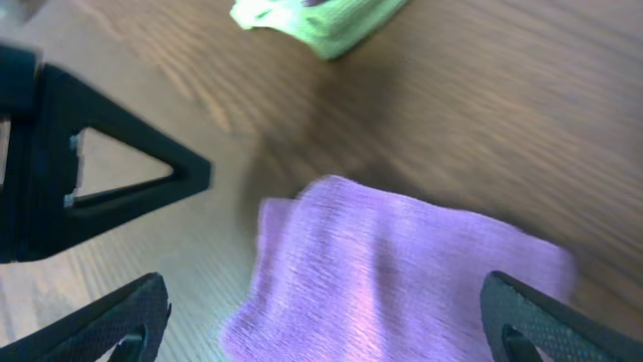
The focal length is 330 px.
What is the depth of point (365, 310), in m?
0.157
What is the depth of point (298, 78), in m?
0.276
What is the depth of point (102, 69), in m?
0.372
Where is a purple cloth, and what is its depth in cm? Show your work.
Position in the image: (376, 259)
Opposite edges: (255, 268), (574, 272)
Span in pixels = √((574 - 255)² + (272 - 268)²) = 319 px
Actual span ≈ 17.4 cm
Distance from the camera = focal length · actual span / span in pixels = 330 · 17.4 / 319 = 18.0 cm
